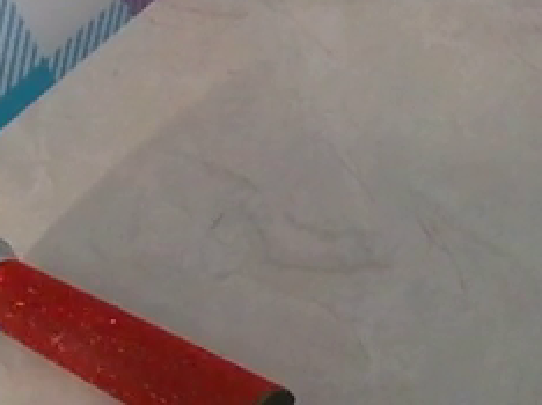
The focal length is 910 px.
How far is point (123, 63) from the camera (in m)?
0.653
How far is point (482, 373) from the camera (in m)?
0.386
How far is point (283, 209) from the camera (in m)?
0.496
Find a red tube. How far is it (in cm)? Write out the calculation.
Pixel: (204, 396)
Opposite edges: (114, 396), (149, 325)
Apparent size = √((149 − 114)² + (396 − 325)²) = 79 px
True size ≈ 3.6 cm
Distance from the camera = focal length × true size ÷ apparent size = 910 × 3.6 ÷ 79 = 41.5 cm
